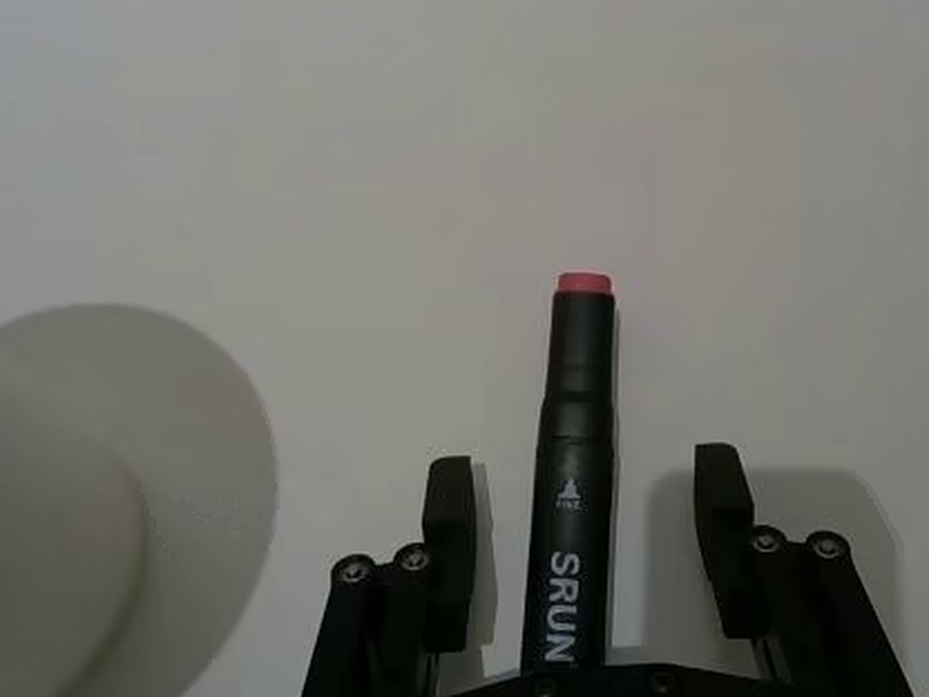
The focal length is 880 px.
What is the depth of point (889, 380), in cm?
19.9
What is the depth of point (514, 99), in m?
0.225
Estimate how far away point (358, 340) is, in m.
0.207
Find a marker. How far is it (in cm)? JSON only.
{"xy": [566, 593], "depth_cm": 15.9}
